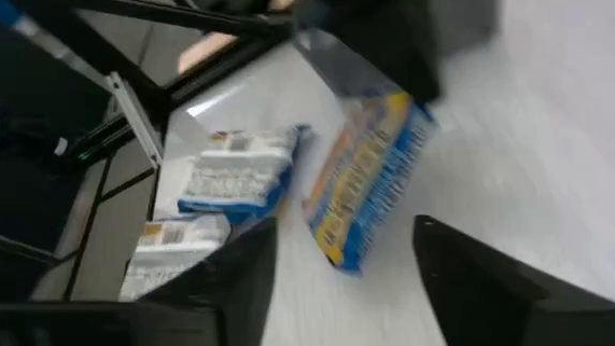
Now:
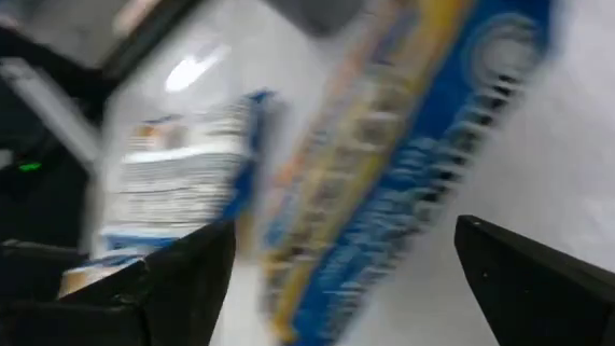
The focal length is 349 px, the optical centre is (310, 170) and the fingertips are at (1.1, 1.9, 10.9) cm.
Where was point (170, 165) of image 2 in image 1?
[237, 160]
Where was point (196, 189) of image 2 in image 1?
[256, 177]
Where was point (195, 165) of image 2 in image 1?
[256, 162]
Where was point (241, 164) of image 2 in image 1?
[286, 165]
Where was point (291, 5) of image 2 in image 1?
[332, 78]
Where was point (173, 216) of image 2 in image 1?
[237, 192]
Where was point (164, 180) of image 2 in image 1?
[231, 169]
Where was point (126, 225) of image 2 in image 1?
[199, 196]
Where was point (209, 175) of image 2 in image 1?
[266, 169]
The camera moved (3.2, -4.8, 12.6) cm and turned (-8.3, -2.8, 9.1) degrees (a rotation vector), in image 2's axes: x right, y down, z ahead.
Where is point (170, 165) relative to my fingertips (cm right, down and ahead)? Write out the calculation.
Same point in image 1: (237, 160)
Lens distortion: small
Without the rotation = (237, 160) rotated by (8.3, 2.8, -9.1) degrees = (249, 120)
Shift in x = 249 - 170 = 79 px
Pixels from centre = 249 - 310 = -61 px
Depth = (focal length * move right - pixels from centre * move ahead) / shift = (349 * 3.2 - (-61) * 12.6) / 79 = (1116.8 - (-768.6)) / 79 = 1885.4 / 79 = 23.9 cm
Right of the camera = (x - centre x) * depth / focal length = (170 - 310) * 23.9 / 349 = -9.6 cm
Down from the camera = (y - centre y) * depth / focal length = (165 - 170) * 23.9 / 349 = -0.3 cm
From the fingertips = (right, down, depth) - fingertips = (-9.6, -0.3, 23.9) - (1.1, 1.9, 10.9) = (-10.7, -2.2, 13.0) cm
Would closing now pinch that exact spot? no
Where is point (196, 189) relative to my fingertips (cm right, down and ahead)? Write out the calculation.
Same point in image 1: (256, 177)
Lens distortion: small
Without the rotation = (256, 177) rotated by (8.3, 2.8, -9.1) degrees = (271, 134)
Shift in x = 271 - 196 = 75 px
Pixels from centre = 271 - 310 = -39 px
Depth = (focal length * move right - pixels from centre * move ahead) / shift = (349 * 3.2 - (-39) * 12.6) / 75 = (1116.8 - (-491.4)) / 75 = 1608.2 / 75 = 21.4 cm
Right of the camera = (x - centre x) * depth / focal length = (196 - 310) * 21.4 / 349 = -7.0 cm
Down from the camera = (y - centre y) * depth / focal length = (189 - 170) * 21.4 / 349 = 1.2 cm
From the fingertips = (right, down, depth) - fingertips = (-7.0, 1.2, 21.4) - (1.1, 1.9, 10.9) = (-8.1, -0.7, 10.5) cm
Would closing now pinch that exact spot? no
